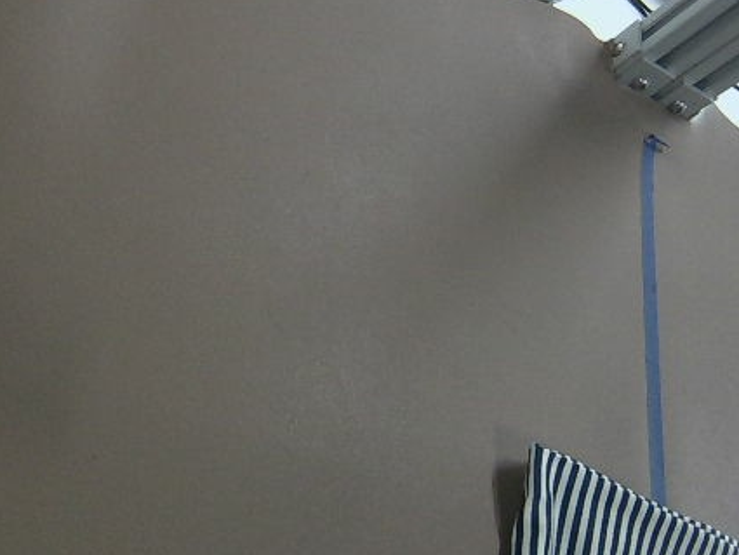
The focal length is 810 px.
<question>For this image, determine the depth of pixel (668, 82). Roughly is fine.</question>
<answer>50 cm</answer>
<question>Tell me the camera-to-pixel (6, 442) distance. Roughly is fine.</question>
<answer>26 cm</answer>
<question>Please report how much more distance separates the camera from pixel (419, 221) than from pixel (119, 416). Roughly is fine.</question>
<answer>11 cm</answer>
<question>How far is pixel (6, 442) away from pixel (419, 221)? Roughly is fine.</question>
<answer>21 cm</answer>
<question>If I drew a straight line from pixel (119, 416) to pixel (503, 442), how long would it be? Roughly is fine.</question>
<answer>17 cm</answer>
